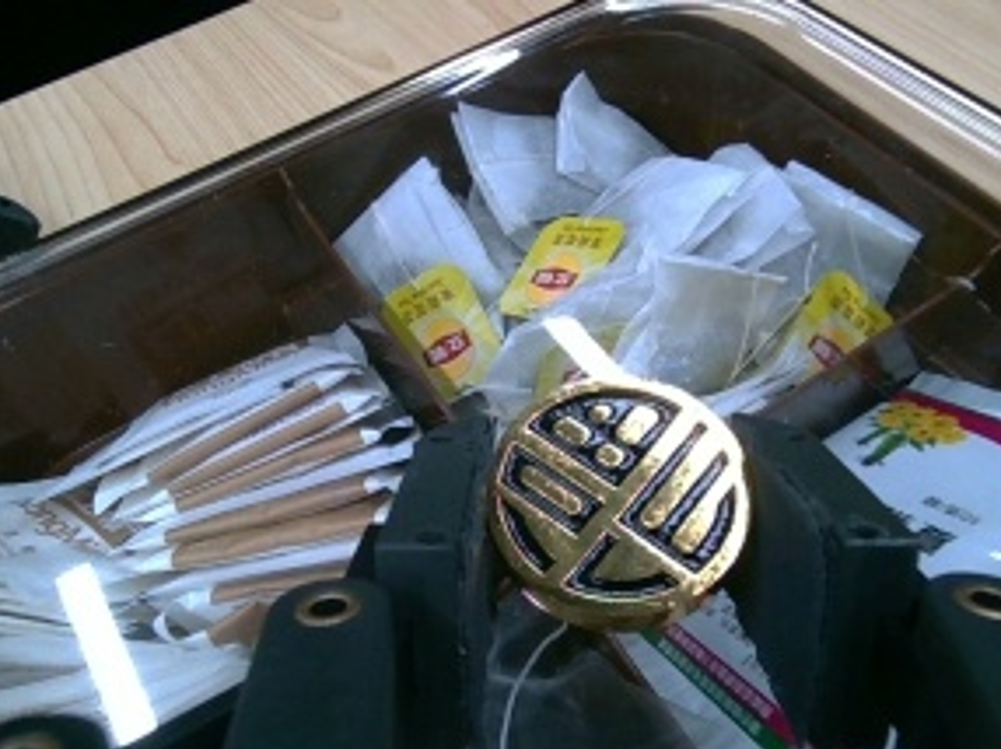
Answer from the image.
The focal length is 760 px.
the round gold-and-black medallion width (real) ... 1.2 inches
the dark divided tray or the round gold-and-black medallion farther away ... the dark divided tray
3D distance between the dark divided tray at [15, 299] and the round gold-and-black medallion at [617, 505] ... 6.6 inches
